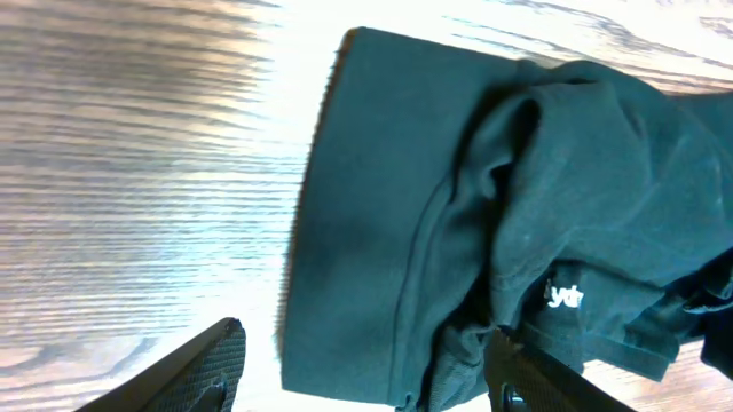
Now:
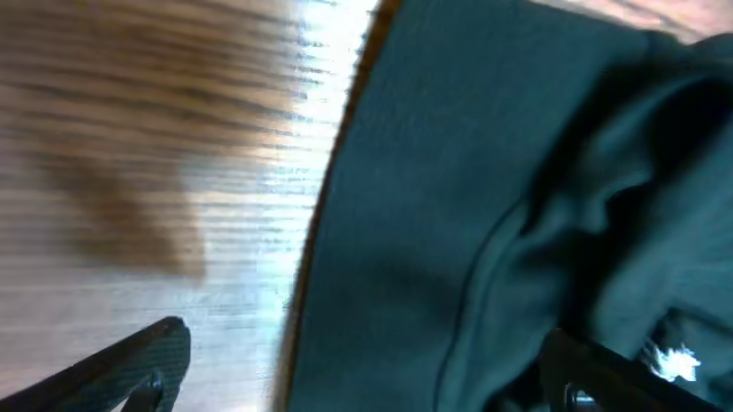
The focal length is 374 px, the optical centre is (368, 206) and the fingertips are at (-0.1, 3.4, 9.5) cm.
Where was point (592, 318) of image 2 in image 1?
[492, 259]
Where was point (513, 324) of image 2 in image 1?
[449, 268]
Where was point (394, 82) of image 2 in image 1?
[352, 97]
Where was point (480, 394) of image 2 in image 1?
[429, 321]
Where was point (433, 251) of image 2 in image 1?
[389, 215]
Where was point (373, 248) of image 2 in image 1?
[345, 213]
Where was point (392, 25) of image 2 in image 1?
[347, 59]
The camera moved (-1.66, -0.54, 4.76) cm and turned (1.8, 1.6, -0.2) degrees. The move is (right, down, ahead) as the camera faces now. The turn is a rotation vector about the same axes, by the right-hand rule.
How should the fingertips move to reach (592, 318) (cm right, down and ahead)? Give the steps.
Match in image 1: (492, 259)
Lens distortion: small
Corrected for the turn = (492, 259) rotated by (-1.8, -1.6, 0.2) degrees = (481, 271)
Disparity in x = 481 - 592 = -111 px
Pixels from centre = 481 - 368 = 113 px
Depth = (focal length * move right - pixels from centre * move ahead) / disparity = (374 * (-1.66) - 113 * 4.76) / (-111) = (-620.84 - 537.88) / (-111) = -1158.72 / (-111) = 10.4 cm
Right of the camera = (x - centre x) * depth / focal length = (592 - 368) * 10.4 / 374 = 6.2 cm
Down from the camera = (y - centre y) * depth / focal length = (318 - 206) * 10.4 / 374 = 3.1 cm
From the fingertips = (right, down, depth) - fingertips = (6.2, 3.1, 10.4) - (-0.1, 3.4, 9.5) = (6.3, -0.3, 0.9) cm
If I closed now, would that point be between the fingertips? no
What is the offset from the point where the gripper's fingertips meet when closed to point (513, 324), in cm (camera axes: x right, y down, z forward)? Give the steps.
Match in image 1: (449, 268)
Lens distortion: small
Corrected for the turn = (449, 268) rotated by (-1.8, -1.6, 0.2) degrees = (438, 280)
Disparity in x = 438 - 513 = -75 px
Pixels from centre = 438 - 368 = 70 px
Depth = (focal length * move right - pixels from centre * move ahead) / disparity = (374 * (-1.66) - 70 * 4.76) / (-75) = (-620.84 - 333.2) / (-75) = -954.04 / (-75) = 12.7 cm
Right of the camera = (x - centre x) * depth / focal length = (513 - 368) * 12.7 / 374 = 4.9 cm
Down from the camera = (y - centre y) * depth / focal length = (324 - 206) * 12.7 / 374 = 4.0 cm
From the fingertips = (right, down, depth) - fingertips = (4.9, 4.0, 12.7) - (-0.1, 3.4, 9.5) = (5.0, 0.6, 3.2) cm
If I closed now, would that point be between the fingertips? no
